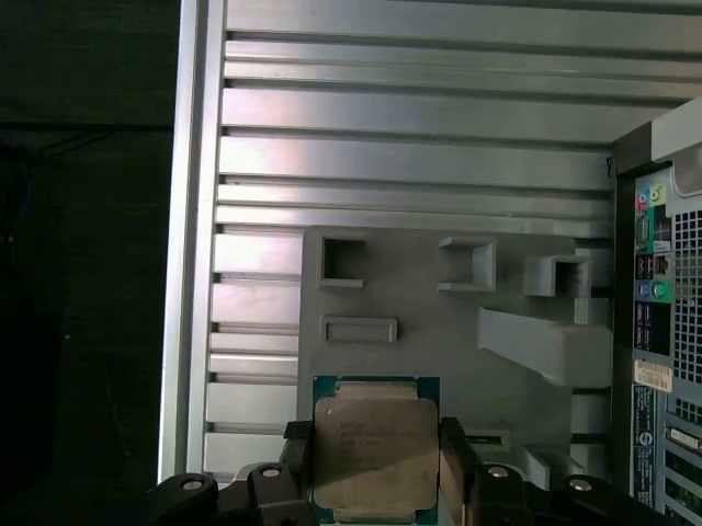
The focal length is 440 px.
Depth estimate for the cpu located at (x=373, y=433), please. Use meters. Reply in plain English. Along the camera's viewing axis, the cpu located at (x=373, y=433) is 0.149m out.
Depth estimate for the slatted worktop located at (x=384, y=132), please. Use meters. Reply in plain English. Along the camera's viewing axis, the slatted worktop located at (x=384, y=132) is 0.356m out.
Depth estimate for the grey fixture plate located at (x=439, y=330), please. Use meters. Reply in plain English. Along the camera's viewing axis, the grey fixture plate located at (x=439, y=330) is 0.345m out.
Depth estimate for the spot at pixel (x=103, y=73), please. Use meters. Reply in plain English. Along the camera's viewing axis, the spot at pixel (x=103, y=73) is 1.222m out.
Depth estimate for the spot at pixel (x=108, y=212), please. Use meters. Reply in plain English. Along the camera's viewing axis, the spot at pixel (x=108, y=212) is 1.200m out.
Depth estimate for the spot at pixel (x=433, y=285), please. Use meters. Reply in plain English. Along the camera's viewing axis, the spot at pixel (x=433, y=285) is 0.346m out.
